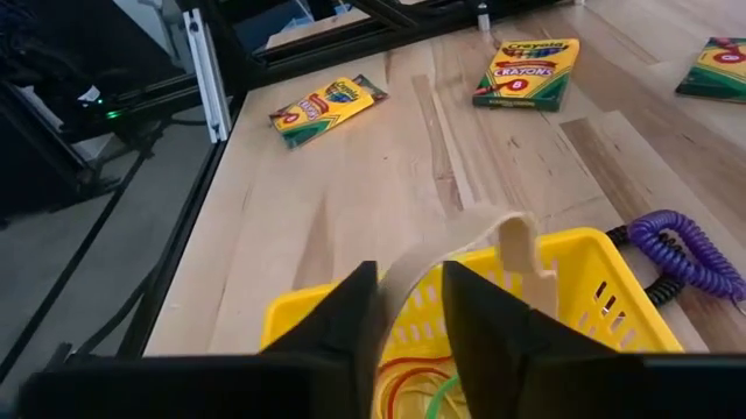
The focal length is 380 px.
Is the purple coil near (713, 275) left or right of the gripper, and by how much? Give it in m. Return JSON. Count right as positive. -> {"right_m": 0.142}
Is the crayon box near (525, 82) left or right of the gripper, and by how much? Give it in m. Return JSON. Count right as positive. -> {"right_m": 0.110}
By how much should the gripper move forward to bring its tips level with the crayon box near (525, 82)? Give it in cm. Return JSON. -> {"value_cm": 24.6}
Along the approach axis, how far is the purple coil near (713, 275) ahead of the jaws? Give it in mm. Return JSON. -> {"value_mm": 56}
